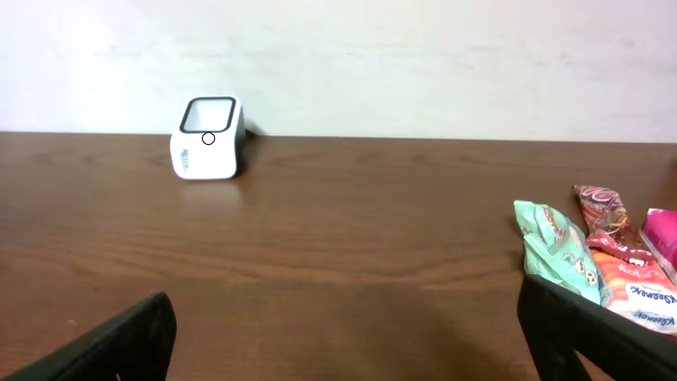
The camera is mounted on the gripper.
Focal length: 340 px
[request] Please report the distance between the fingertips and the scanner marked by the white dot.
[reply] Right now, the scanner marked by the white dot is 408 millimeters from the gripper tips.
